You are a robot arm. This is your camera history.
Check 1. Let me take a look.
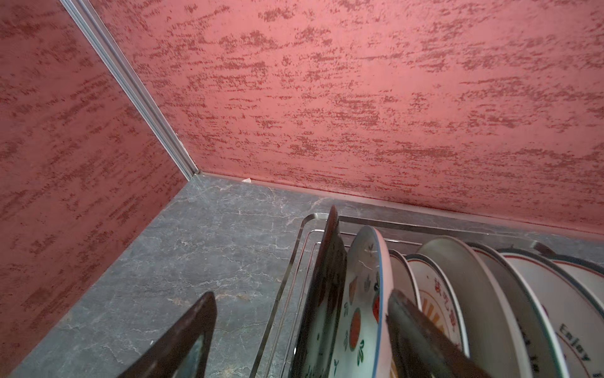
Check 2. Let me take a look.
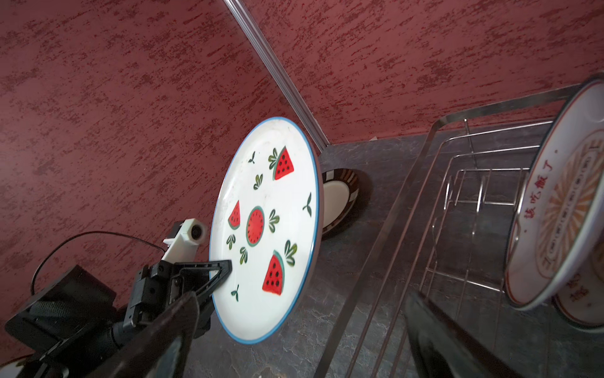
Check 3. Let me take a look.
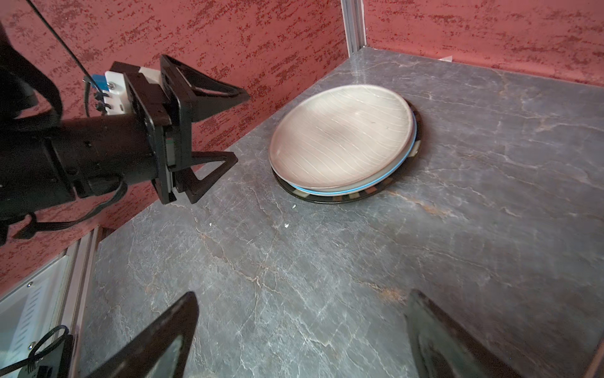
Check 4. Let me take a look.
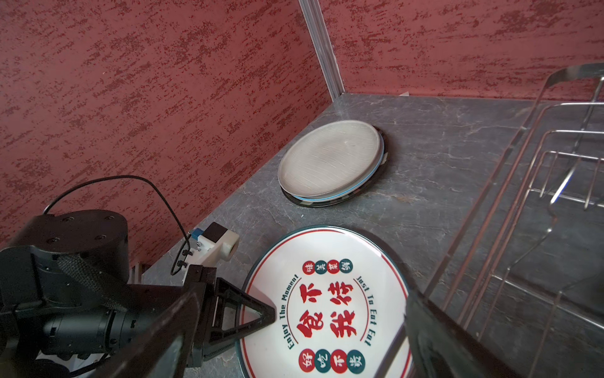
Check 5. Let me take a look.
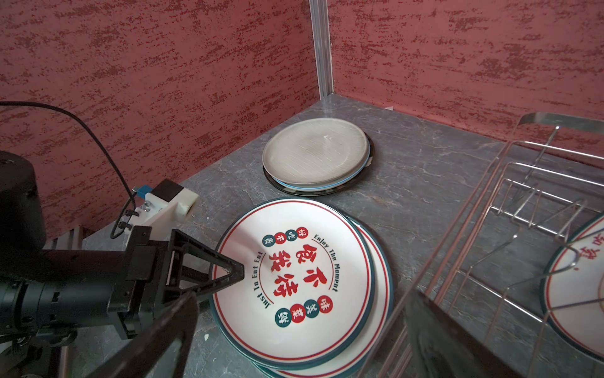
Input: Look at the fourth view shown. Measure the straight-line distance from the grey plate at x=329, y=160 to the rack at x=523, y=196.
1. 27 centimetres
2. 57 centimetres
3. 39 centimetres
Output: 1. 27 centimetres
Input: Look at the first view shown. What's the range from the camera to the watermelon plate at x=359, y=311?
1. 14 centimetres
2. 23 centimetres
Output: 2. 23 centimetres
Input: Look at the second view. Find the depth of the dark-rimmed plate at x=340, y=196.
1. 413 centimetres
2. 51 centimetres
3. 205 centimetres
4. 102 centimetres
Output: 2. 51 centimetres
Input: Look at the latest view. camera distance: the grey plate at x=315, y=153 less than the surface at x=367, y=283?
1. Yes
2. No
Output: 2. No
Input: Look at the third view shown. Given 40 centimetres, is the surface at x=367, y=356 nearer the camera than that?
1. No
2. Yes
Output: 2. Yes
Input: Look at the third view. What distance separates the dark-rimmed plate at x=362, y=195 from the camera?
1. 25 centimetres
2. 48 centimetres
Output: 1. 25 centimetres
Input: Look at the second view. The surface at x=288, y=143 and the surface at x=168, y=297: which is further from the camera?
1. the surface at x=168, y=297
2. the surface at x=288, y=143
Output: 1. the surface at x=168, y=297
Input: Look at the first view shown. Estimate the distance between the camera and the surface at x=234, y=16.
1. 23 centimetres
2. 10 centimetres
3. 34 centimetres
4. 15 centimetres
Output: 3. 34 centimetres
